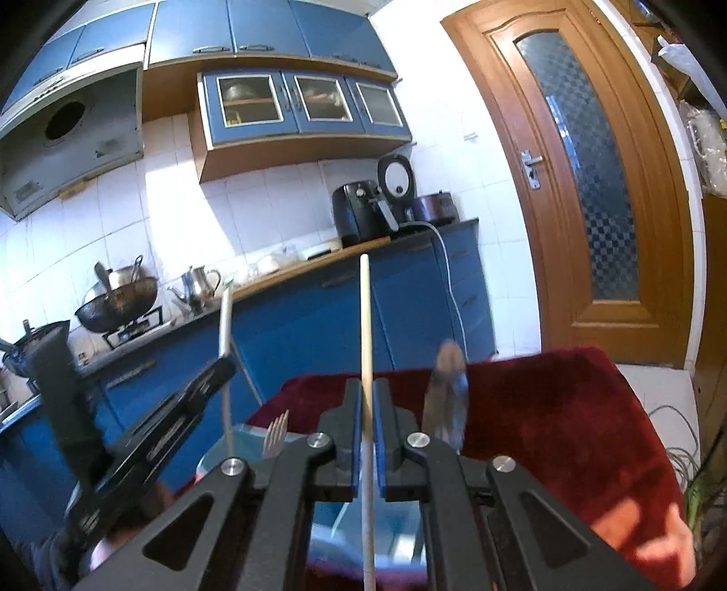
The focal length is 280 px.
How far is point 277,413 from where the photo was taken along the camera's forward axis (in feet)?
1.446

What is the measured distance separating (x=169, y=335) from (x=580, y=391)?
0.779m

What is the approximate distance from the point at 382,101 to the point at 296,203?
77.4cm

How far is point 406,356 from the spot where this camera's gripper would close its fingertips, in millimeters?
930

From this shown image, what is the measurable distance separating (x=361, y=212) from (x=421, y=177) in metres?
0.593

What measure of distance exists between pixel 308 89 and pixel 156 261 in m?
1.001

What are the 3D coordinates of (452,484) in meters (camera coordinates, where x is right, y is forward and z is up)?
(0.023, 0.060, -0.044)

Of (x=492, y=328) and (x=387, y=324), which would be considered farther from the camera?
(x=492, y=328)

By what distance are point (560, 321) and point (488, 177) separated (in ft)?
2.602

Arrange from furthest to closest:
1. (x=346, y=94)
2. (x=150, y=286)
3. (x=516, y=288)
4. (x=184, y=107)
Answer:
(x=516, y=288), (x=346, y=94), (x=184, y=107), (x=150, y=286)

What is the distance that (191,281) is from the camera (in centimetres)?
92.1

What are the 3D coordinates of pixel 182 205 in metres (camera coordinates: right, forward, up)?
(-0.786, 0.948, 0.477)

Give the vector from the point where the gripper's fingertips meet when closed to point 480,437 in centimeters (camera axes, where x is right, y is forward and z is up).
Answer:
(12.5, 13.5, -9.6)

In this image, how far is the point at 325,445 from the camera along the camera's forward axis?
7.5cm

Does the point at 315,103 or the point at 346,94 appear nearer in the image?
the point at 315,103

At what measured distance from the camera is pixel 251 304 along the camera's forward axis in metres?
0.676

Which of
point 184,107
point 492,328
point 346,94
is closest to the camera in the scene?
point 184,107

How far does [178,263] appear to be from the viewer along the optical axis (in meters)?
0.959

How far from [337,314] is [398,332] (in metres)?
0.267

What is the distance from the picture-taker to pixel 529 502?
5.2cm

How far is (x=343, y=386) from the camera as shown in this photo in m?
0.471

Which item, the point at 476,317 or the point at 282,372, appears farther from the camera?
the point at 476,317

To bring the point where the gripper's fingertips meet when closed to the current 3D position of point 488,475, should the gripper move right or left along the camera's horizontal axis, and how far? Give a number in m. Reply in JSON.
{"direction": "right", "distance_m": 0.034}

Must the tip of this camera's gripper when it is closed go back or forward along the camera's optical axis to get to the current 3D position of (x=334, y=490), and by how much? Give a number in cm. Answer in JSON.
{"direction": "back", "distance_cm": 6.5}

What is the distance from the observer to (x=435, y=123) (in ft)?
4.005

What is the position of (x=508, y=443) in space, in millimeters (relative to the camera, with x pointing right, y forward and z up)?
(149, 239, -132)

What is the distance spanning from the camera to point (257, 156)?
0.976 meters
